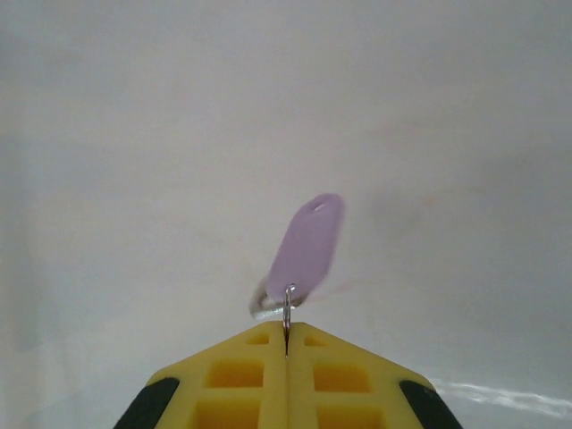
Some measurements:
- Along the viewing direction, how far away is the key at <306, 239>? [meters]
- 0.18 m from the camera.
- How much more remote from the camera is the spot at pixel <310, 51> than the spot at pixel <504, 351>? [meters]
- It's 0.03 m farther away.
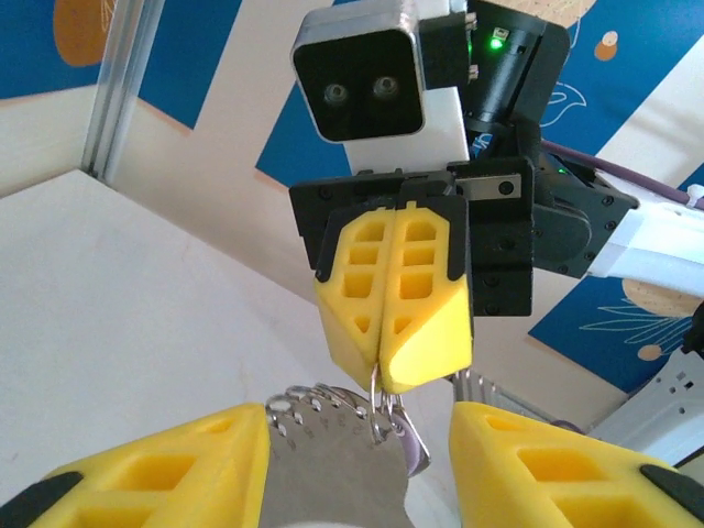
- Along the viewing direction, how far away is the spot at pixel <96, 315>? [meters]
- 0.49 m from the camera.
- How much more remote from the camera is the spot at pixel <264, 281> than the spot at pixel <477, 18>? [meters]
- It's 0.50 m farther away.
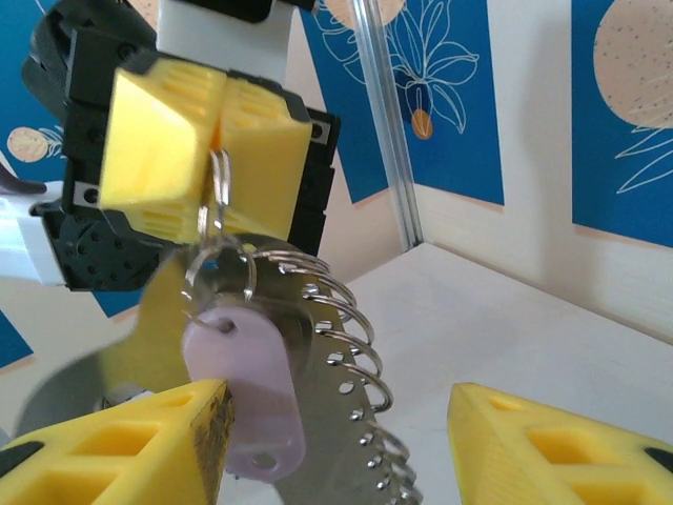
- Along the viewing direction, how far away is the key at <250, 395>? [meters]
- 0.09 m from the camera.
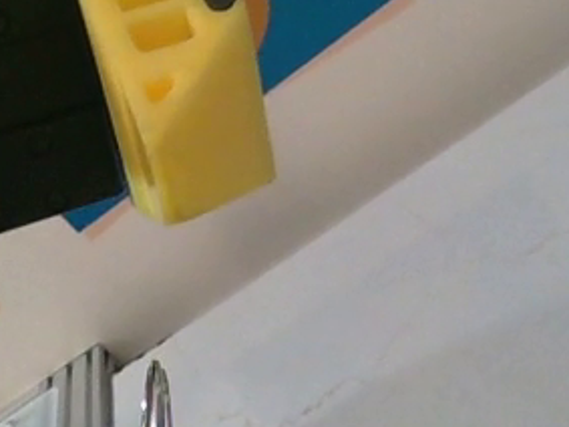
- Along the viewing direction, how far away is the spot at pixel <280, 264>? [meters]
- 0.80 m from the camera.
